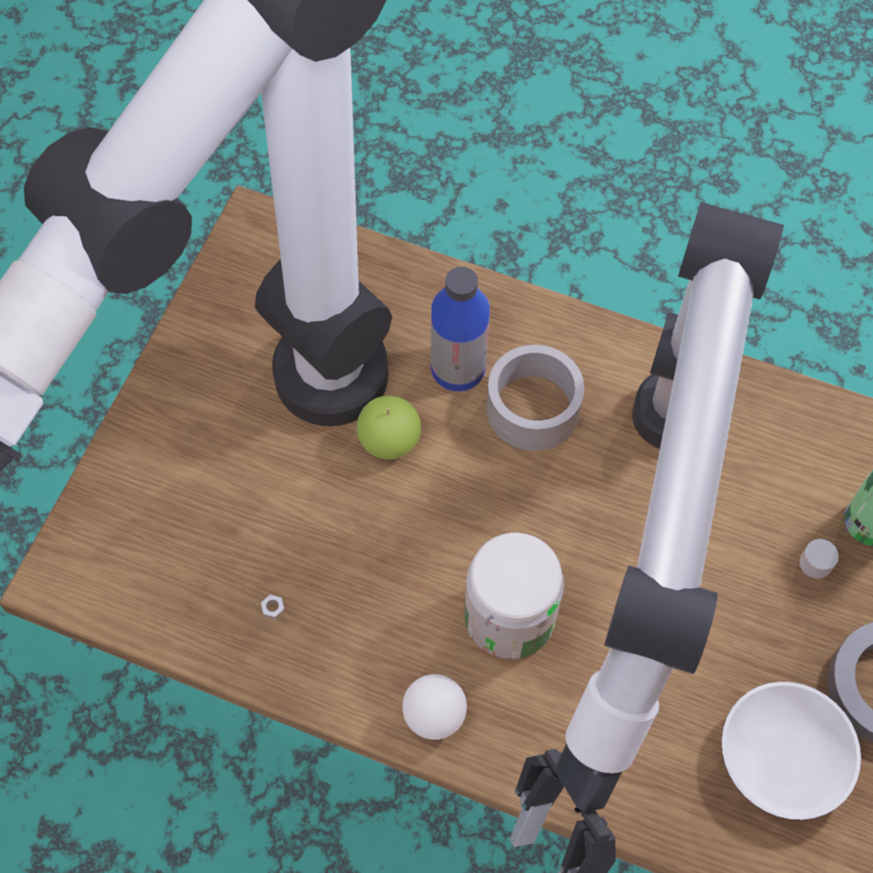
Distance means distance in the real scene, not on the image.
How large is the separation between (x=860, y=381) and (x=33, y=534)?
1.476 m

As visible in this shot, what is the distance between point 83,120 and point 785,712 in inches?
78.77

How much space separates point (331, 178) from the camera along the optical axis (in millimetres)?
1063

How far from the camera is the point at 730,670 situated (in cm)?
126.0

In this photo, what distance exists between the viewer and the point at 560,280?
8.396 feet

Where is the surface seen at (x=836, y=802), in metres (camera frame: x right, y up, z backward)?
(0.344, -0.314, -1.178)

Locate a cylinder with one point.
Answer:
(819, 559)

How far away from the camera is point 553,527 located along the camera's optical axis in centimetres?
132.3

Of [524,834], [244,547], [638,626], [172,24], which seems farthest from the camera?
[172,24]

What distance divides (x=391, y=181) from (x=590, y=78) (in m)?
0.476

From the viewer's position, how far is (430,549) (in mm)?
1312

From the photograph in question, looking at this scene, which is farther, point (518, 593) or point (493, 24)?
point (493, 24)

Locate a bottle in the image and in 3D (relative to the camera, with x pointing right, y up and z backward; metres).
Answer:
(459, 332), at (0.022, 0.098, -1.287)

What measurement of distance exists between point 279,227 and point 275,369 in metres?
0.246

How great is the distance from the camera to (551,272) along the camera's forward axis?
2.567 meters

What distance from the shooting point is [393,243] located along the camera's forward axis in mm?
1470

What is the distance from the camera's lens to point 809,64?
2.798 meters

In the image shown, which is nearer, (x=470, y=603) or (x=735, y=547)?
(x=470, y=603)

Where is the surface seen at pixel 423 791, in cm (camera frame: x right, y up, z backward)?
(-2.0, -55.2, -213.5)
